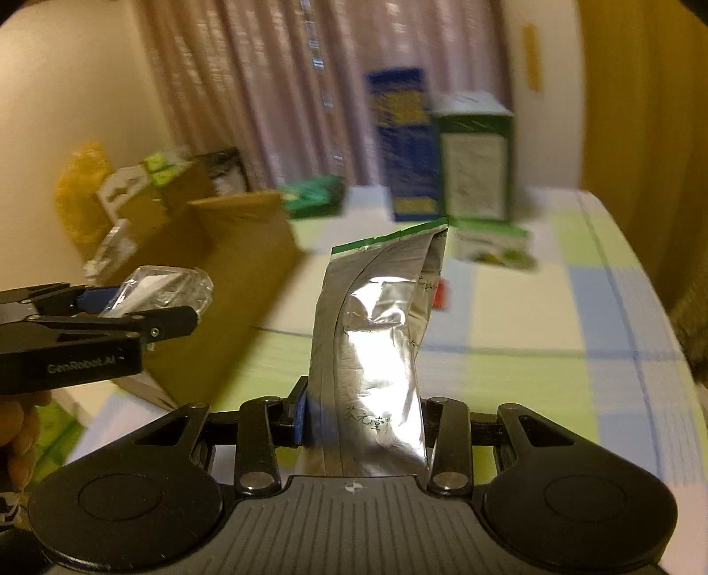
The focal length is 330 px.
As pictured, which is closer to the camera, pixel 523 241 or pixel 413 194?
pixel 523 241

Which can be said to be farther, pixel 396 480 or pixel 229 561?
pixel 396 480

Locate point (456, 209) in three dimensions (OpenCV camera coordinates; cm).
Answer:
(16.9, -15.8, 50.9)

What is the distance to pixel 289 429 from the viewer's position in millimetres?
94

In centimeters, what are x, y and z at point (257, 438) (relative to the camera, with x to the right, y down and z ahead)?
(-2.3, 3.2, 7.4)

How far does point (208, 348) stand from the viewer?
0.349m

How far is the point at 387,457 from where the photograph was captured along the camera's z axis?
8.7cm

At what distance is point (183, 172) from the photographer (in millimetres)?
1089

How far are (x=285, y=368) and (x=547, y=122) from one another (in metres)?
0.895

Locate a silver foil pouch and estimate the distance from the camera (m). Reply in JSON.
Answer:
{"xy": [376, 345], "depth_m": 0.107}

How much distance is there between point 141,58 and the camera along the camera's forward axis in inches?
46.43

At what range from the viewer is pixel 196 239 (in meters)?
0.550

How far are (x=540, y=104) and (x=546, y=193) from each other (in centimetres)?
40.7

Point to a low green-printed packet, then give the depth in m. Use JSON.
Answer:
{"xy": [494, 246], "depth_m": 0.413}

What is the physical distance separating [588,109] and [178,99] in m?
1.876

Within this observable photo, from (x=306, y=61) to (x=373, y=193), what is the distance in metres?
0.962

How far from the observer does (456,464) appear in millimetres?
63

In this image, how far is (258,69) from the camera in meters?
1.188

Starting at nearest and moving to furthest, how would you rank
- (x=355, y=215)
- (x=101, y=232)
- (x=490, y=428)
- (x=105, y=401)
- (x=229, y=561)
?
(x=229, y=561) < (x=490, y=428) < (x=105, y=401) < (x=355, y=215) < (x=101, y=232)
